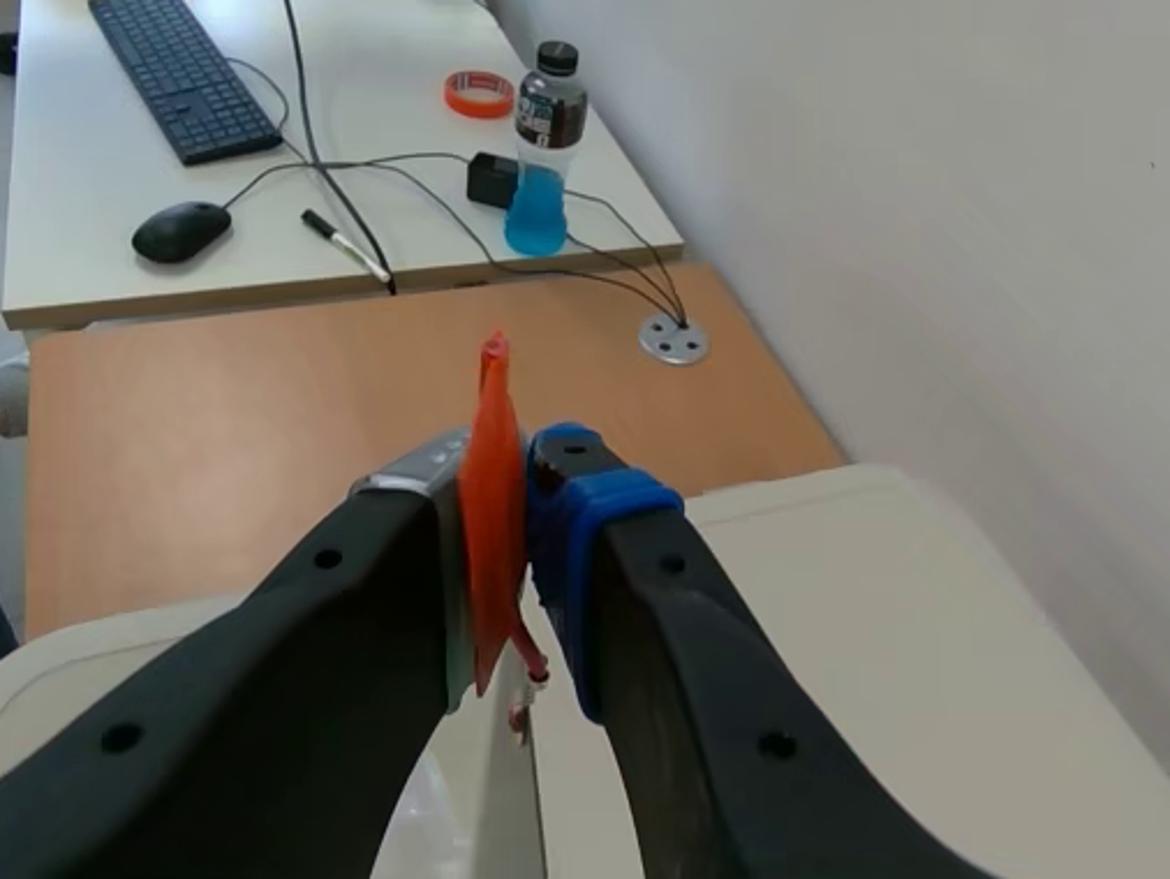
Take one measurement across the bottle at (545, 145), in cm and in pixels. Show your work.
Real span ~ 22.4 cm
Edge pixels: (527, 252), (564, 43)
Span in the image = sqrt((564 - 527)**2 + (252 - 43)**2) = 212 px
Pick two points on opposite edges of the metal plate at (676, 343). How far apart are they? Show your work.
Real span ~ 7.2 cm
Edge pixels: (642, 332), (709, 350)
Span in the image = sqrt((709 - 642)**2 + (350 - 332)**2) = 69 px
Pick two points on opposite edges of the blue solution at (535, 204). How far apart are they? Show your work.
Real span ~ 9.3 cm
Edge pixels: (535, 167), (535, 255)
Span in the image = 255 - 167 = 88 px
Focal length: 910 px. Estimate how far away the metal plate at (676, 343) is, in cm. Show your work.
Distance = focal length * real span / span in the image = 910 * 7.2 / 69 = 95.0 cm
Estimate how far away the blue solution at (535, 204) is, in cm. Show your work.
Distance = focal length * real span / span in the image = 910 * 9.3 / 88 = 96.2 cm
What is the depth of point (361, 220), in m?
0.965
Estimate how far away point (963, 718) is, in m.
0.461
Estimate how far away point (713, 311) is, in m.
0.985
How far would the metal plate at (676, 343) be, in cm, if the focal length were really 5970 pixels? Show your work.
Distance = focal length * real span / span in the image = 5970 * 7.2 / 69 = 623.0 cm
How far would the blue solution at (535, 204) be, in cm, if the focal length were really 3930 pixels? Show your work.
Distance = focal length * real span / span in the image = 3930 * 9.3 / 88 = 415.3 cm
